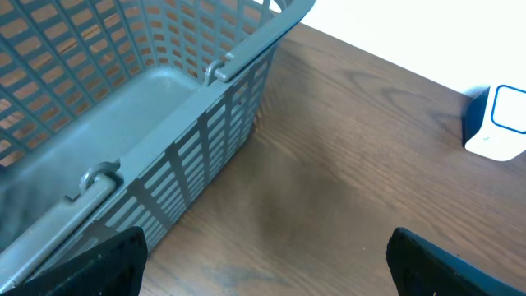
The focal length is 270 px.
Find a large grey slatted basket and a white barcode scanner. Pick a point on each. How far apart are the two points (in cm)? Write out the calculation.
Large grey slatted basket: at (134, 74), depth ≈ 47.9 cm
White barcode scanner: at (496, 114), depth ≈ 47.7 cm
Gap in the image plane ≈ 65.8 cm
Depth gap = 47.9 - 47.7 = 0.2 cm
Straight-line distance = √(gap in the image plane² + depth gap²) = √(65.8² + 0.2²) = 65.8 cm
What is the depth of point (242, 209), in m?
0.420
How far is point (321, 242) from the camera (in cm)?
40.8
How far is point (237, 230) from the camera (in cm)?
40.4
